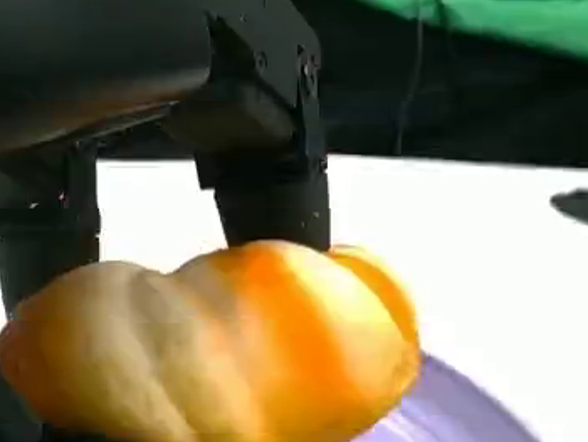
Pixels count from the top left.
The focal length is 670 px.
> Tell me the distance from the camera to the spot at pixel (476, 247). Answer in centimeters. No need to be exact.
Approximately 41 cm
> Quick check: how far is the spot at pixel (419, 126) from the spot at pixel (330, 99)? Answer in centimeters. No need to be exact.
Approximately 10 cm
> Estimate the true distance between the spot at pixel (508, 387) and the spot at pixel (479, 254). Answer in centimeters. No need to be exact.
Approximately 13 cm
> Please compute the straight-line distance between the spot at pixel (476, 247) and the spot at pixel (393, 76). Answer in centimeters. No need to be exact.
Approximately 36 cm
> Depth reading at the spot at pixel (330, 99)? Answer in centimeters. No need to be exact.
Approximately 73 cm
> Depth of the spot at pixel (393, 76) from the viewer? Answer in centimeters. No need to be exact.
Approximately 73 cm
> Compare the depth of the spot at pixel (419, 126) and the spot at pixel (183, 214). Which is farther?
The spot at pixel (419, 126)
